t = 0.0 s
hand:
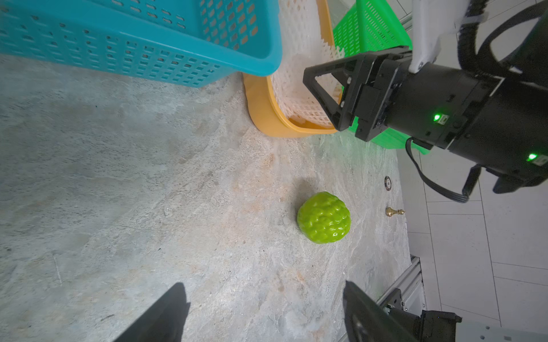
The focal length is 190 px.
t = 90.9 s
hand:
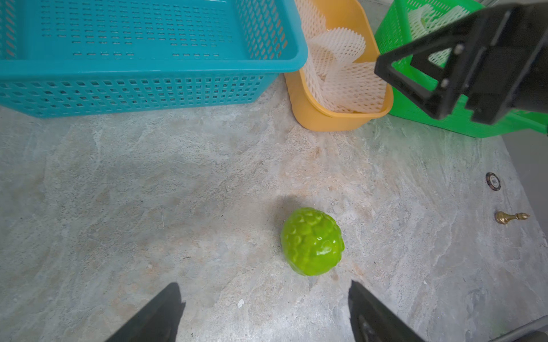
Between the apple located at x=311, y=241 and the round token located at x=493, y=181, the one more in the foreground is the apple.
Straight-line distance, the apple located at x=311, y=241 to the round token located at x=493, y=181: 50.2 centimetres.
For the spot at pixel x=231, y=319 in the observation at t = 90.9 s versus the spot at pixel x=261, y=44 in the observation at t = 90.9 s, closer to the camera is the spot at pixel x=231, y=319 in the observation at t = 90.9 s.
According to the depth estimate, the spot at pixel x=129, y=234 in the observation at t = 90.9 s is 21.6 centimetres from the camera.
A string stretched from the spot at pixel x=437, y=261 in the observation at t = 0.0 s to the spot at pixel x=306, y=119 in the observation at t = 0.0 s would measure 66.8 centimetres.
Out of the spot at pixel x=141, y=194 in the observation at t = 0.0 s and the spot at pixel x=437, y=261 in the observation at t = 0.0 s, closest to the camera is the spot at pixel x=141, y=194 in the observation at t = 0.0 s.
